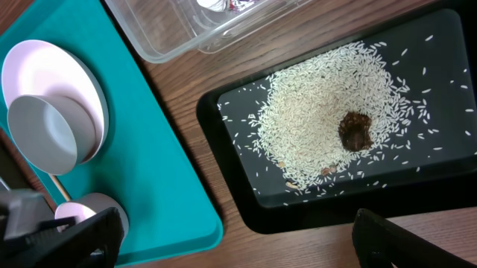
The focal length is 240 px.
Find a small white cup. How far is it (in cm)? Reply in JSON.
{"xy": [50, 123], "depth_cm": 38.2}
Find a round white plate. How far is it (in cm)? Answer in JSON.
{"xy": [43, 71], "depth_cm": 35.6}
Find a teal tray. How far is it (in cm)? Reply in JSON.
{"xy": [139, 170], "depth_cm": 37.4}
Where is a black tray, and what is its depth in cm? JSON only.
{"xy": [434, 189], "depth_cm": 25.6}
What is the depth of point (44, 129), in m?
0.38
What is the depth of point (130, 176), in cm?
38.3
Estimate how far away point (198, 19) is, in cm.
27.4
